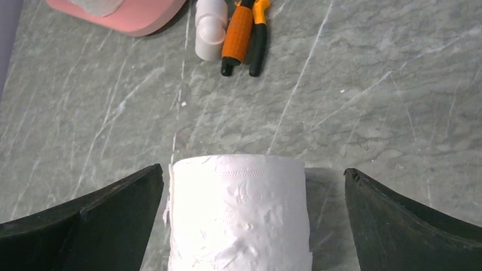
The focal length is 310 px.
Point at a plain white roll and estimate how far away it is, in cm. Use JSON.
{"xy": [241, 256], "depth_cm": 20.8}
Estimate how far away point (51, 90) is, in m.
0.560
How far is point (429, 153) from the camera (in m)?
0.258
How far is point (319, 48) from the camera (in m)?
0.325
